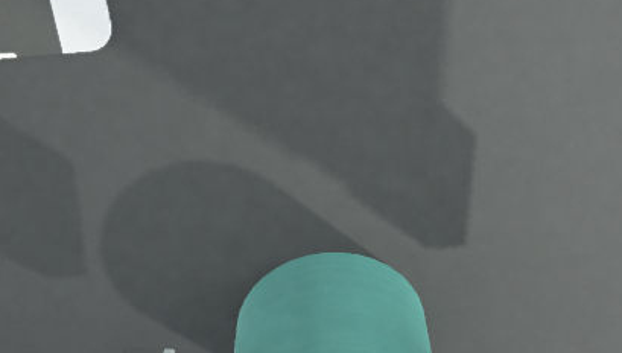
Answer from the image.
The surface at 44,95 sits 13.2 cm from the camera.
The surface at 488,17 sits 12.6 cm from the camera.
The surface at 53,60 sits 13.0 cm from the camera.
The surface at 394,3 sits 12.5 cm from the camera.
